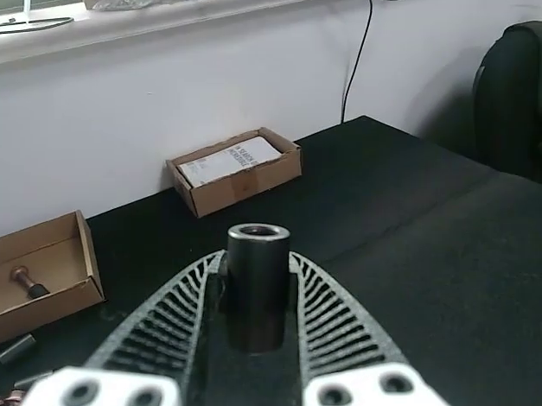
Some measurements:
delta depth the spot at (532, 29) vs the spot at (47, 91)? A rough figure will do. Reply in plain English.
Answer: From the viewpoint, the spot at (532, 29) is farther than the spot at (47, 91) by approximately 18cm.
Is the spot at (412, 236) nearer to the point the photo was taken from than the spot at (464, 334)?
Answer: no
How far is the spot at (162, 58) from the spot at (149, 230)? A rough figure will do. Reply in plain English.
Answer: A straight line from the spot at (162, 58) to the spot at (149, 230) would be 24cm long.
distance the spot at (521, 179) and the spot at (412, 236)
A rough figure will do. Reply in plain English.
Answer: A string stretched from the spot at (521, 179) to the spot at (412, 236) would measure 20cm.
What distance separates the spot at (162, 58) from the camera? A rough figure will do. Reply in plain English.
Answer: Looking through the camera, the spot at (162, 58) is about 55cm away.
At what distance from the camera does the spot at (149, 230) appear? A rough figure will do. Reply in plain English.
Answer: Looking through the camera, the spot at (149, 230) is about 56cm away.
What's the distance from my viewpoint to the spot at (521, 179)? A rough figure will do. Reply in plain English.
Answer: In camera coordinates, the spot at (521, 179) has a depth of 54cm.
